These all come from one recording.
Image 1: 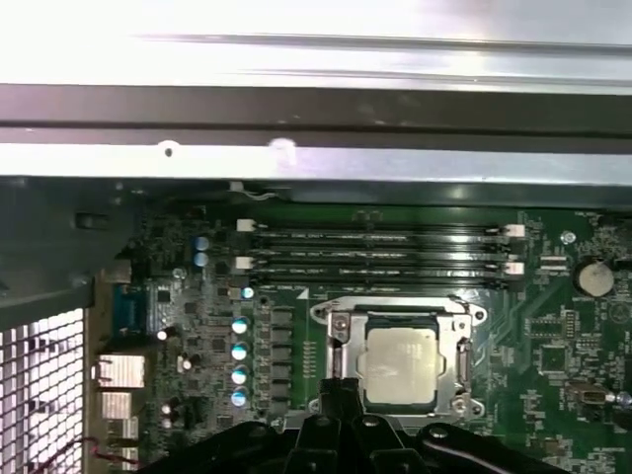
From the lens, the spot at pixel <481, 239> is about 22.7 centimeters away.
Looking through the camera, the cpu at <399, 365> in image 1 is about 22.3 centimeters away.
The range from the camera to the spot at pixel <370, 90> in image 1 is 7.9 centimeters.
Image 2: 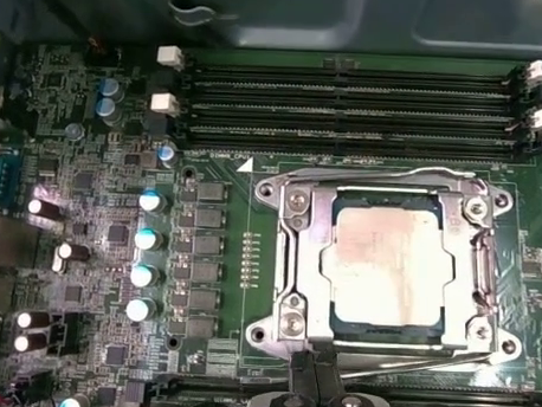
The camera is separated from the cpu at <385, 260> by 17.6 centimeters.
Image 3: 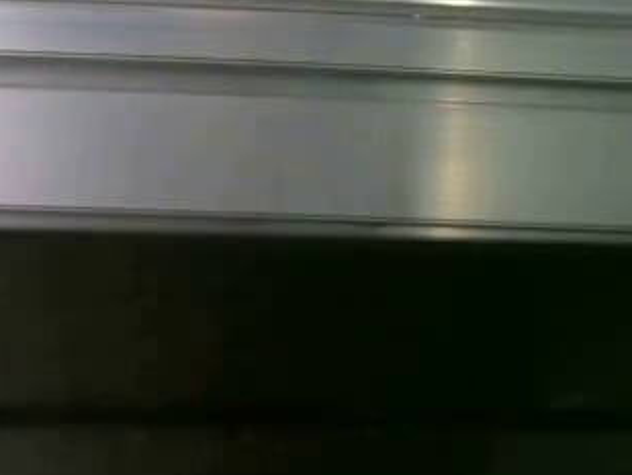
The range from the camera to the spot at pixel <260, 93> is 20.4 centimeters.
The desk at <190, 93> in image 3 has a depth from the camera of 20.1 centimeters.
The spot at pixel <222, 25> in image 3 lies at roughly 20.4 centimeters from the camera.
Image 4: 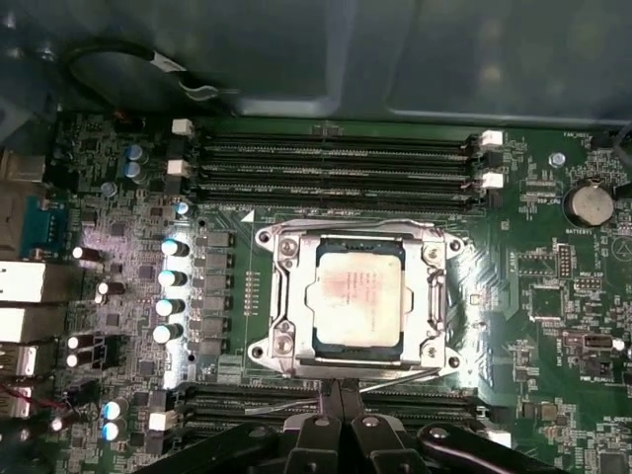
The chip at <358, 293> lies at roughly 18.5 centimeters from the camera.
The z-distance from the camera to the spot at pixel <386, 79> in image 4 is 16.8 centimeters.
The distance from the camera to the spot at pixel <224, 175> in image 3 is 19.9 centimeters.
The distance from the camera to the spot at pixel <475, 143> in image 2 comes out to 18.9 centimeters.
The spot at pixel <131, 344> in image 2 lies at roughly 18.1 centimeters from the camera.
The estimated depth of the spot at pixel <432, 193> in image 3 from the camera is 20.6 centimeters.
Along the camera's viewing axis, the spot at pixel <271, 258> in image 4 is 19.6 centimeters out.
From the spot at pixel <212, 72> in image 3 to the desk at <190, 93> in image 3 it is 0.7 centimeters.
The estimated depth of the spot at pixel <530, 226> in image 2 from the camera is 18.5 centimeters.
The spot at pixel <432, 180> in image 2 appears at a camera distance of 18.6 centimeters.
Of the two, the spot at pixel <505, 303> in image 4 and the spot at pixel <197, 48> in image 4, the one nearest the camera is the spot at pixel <197, 48> in image 4.
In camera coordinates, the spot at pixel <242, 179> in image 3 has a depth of 19.9 centimeters.
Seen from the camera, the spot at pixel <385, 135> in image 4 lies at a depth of 20.2 centimeters.
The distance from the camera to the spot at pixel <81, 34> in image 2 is 18.6 centimeters.
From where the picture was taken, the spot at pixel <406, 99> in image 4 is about 18.4 centimeters away.
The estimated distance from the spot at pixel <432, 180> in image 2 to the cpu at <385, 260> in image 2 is 3.9 centimeters.
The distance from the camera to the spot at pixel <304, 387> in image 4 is 18.6 centimeters.
